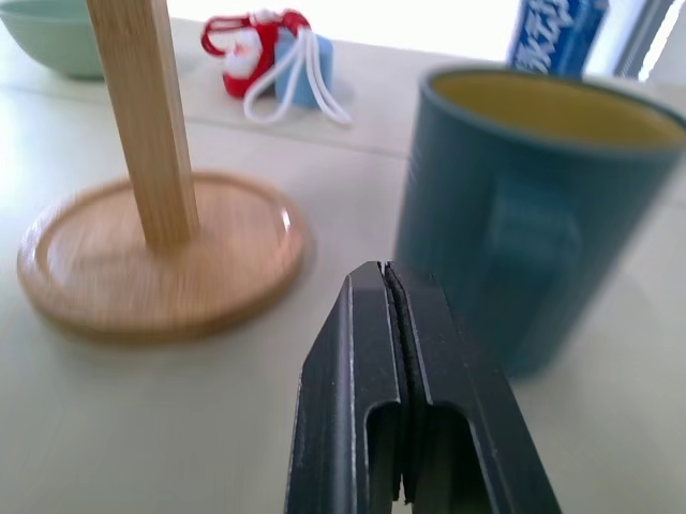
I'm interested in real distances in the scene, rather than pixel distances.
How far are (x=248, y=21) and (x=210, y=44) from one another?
75mm

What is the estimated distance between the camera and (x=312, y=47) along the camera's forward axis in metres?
0.361

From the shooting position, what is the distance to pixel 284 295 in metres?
0.205

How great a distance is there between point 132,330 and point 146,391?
0.025m

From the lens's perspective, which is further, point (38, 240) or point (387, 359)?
point (38, 240)

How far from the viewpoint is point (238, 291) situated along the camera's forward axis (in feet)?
0.617

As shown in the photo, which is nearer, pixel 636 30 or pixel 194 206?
pixel 194 206

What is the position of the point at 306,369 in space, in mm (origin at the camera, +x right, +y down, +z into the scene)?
(-5, 17, 64)

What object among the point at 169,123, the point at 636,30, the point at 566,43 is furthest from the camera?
the point at 636,30

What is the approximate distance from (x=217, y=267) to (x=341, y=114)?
0.232 meters

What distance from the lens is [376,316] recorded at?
68 mm

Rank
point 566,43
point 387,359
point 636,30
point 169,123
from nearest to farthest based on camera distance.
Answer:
point 387,359 → point 169,123 → point 566,43 → point 636,30

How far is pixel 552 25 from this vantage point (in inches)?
13.92

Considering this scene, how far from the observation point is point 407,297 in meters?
0.072

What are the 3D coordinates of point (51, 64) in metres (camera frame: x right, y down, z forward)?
(-0.276, -0.186, 0.404)

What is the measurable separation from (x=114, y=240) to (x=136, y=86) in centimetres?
8.7

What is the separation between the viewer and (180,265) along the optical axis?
0.663 ft

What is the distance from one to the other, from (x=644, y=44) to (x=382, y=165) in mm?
787

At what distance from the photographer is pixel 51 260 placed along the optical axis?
19.8 cm

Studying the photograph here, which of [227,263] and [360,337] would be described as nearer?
[360,337]

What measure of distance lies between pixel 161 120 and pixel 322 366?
0.481ft

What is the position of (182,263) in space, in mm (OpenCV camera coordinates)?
(-74, 4, 203)

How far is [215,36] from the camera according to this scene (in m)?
0.439
